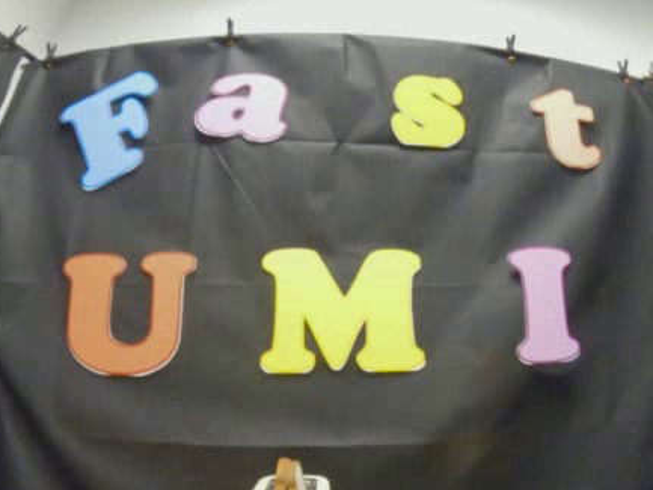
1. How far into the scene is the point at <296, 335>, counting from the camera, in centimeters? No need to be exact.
Its depth is about 102 cm.
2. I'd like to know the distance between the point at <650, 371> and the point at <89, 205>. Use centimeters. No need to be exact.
It's about 146 cm.
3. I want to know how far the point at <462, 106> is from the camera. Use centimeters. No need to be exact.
That's 124 cm.
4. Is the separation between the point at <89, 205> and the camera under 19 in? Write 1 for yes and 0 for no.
0
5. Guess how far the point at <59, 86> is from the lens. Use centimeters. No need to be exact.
128 cm or so.
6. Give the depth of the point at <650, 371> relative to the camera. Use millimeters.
Roughly 990 mm.
